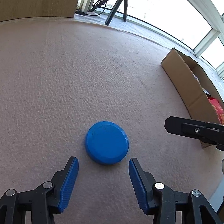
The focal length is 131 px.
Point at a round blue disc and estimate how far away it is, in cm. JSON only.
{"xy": [106, 141], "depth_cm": 14.0}
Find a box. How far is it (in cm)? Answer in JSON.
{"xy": [187, 85], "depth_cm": 24.6}
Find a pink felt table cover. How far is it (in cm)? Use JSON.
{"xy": [17, 91], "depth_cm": 14.2}
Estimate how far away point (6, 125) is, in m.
0.12
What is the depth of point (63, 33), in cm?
23.7
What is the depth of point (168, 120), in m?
0.13
